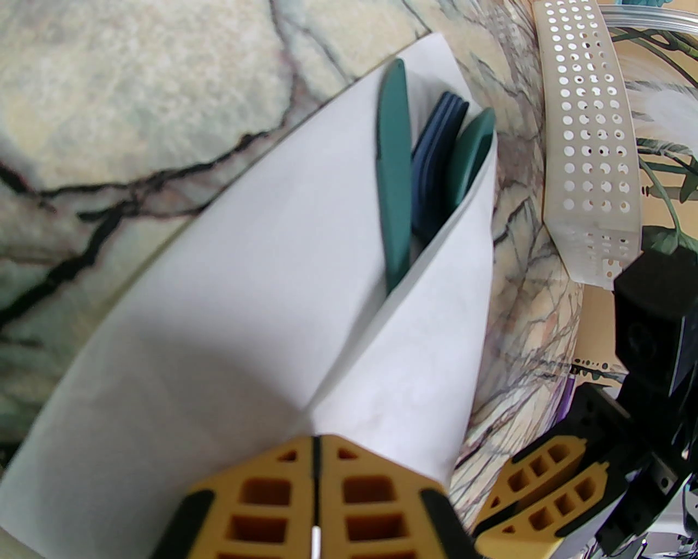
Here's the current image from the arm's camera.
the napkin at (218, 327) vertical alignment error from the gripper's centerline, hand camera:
3.8 cm up
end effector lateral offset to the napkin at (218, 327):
1.5 cm to the left
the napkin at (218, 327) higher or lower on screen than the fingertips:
higher
